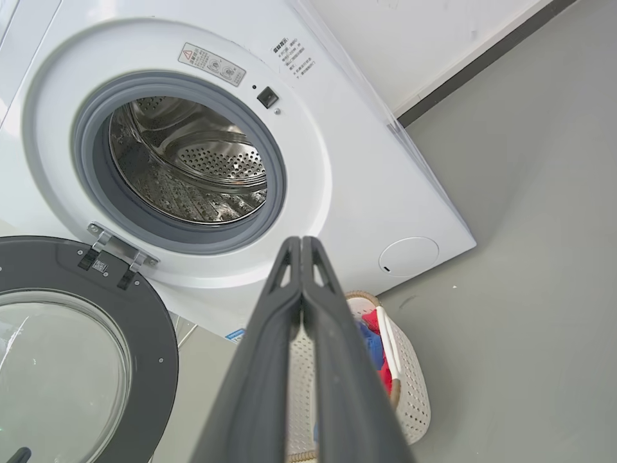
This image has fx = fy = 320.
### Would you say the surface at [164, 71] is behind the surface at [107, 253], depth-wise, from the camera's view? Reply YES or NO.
NO

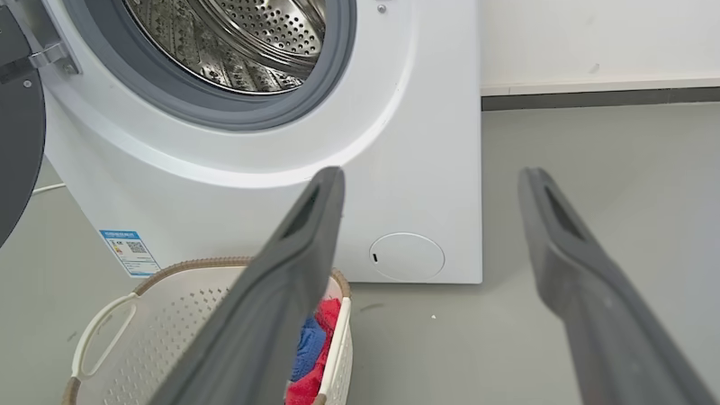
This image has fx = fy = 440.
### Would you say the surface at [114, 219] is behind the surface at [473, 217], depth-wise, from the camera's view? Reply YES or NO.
YES

